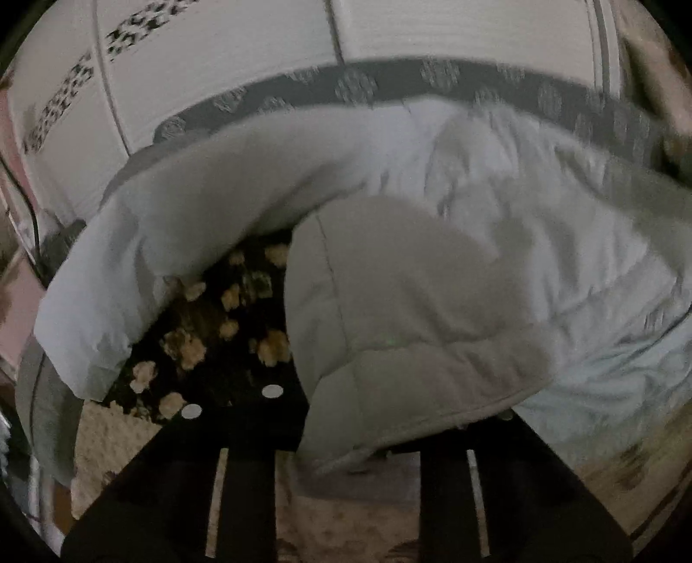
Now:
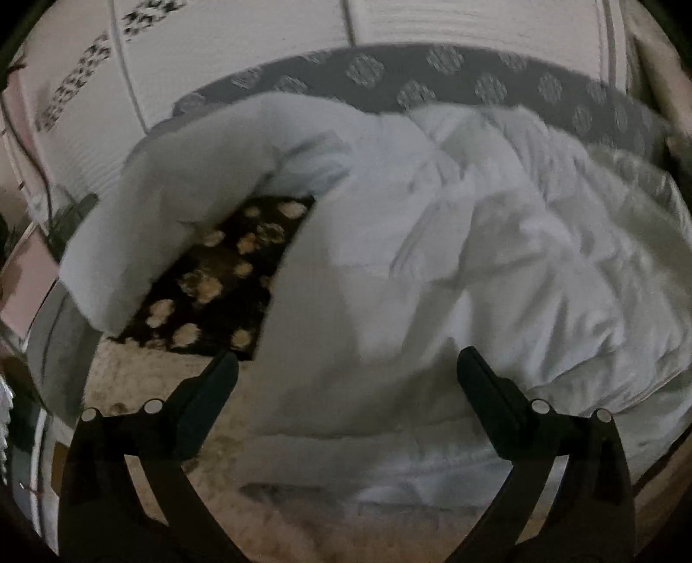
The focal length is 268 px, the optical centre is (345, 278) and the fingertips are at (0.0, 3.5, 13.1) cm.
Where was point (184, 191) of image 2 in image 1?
[162, 240]
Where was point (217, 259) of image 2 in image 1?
[200, 316]
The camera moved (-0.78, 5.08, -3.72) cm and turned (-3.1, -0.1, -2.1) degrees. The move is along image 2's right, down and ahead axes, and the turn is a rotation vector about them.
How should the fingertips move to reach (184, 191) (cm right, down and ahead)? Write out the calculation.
Same point in image 1: (162, 240)
Lens distortion: too large to triangulate
Depth by eye ≈ 26.4 cm
Right of the camera ≈ -19.1 cm
Down from the camera ≈ -10.2 cm
Offset = (right, down, depth) − fingertips = (-19.1, -10.2, 26.4) − (0.0, 3.5, 13.1) = (-19.1, -13.7, 13.3) cm
Between the fingers? no
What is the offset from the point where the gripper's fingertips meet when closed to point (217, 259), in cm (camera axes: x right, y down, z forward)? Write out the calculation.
Same point in image 1: (200, 316)
Lens distortion: too large to triangulate
Depth by eye ≈ 26.0 cm
Right of the camera ≈ -13.5 cm
Down from the camera ≈ -2.0 cm
Offset = (right, down, depth) − fingertips = (-13.5, -2.0, 26.0) − (0.0, 3.5, 13.1) = (-13.5, -5.5, 12.9) cm
Between the fingers? no
